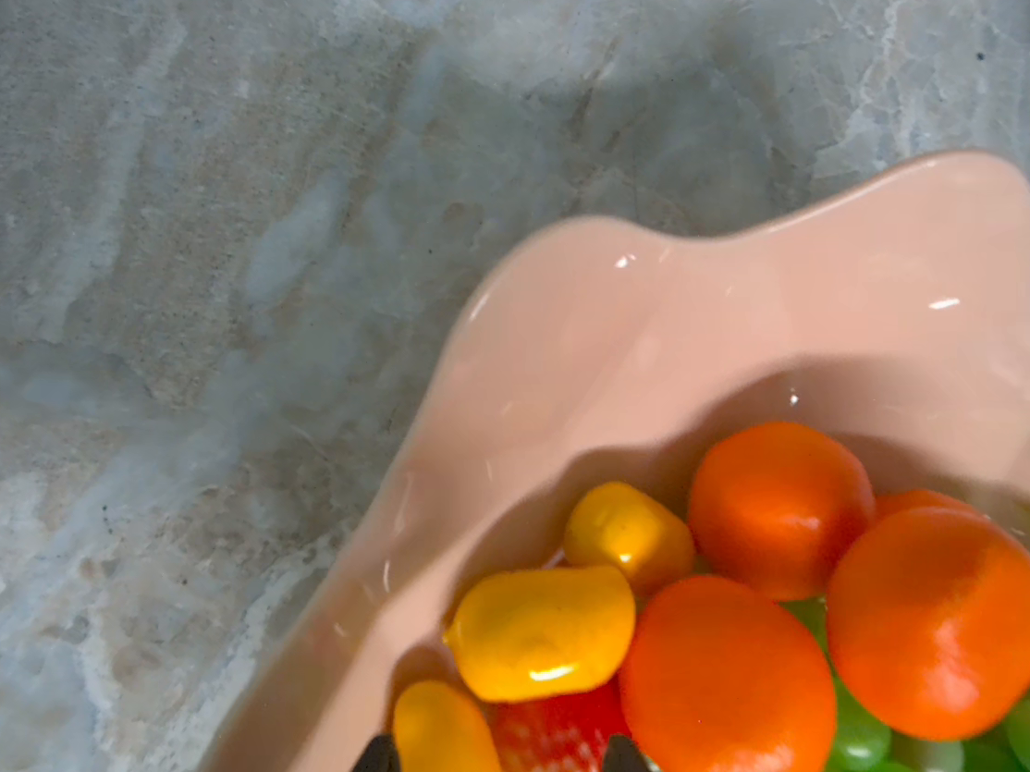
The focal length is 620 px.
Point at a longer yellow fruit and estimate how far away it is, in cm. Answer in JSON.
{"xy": [541, 630], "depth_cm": 12.7}
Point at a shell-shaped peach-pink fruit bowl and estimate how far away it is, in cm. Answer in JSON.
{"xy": [855, 317], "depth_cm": 14.6}
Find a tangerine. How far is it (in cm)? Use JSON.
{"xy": [726, 683], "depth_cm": 12.4}
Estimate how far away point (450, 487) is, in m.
0.123
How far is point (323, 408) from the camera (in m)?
0.161
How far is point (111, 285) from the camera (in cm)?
15.0
